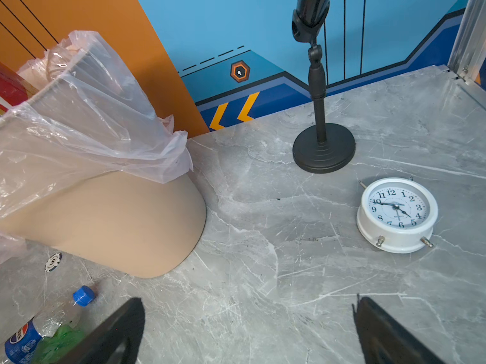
Q: Robot, is the beige bin at (116,225) under 20 cm from your finger tips?
A: no
Q: Range to the white round clock at (397,212)? No need to be exact.
A: 27 cm
Q: Report the distance the black microphone stand at (323,149) lies ahead of the fingertips along the gripper's heading. No need to be exact.
A: 32 cm
Q: Tell me the along-axis distance from the gripper's tips to the blue label at (24,340). No need to be exact.
A: 13 cm
Q: what in-plane offset gets the end effector aligned with the blue label at (24,340) in the wrist cam view
No need to be exact.
A: left: 34 cm, then down: 26 cm
Q: Identify whether the white round clock at (397,212) is left or right of the gripper in the image.
A: right
Q: For alignment with the black microphone stand at (323,149), is a left correction of the hand required?
A: no
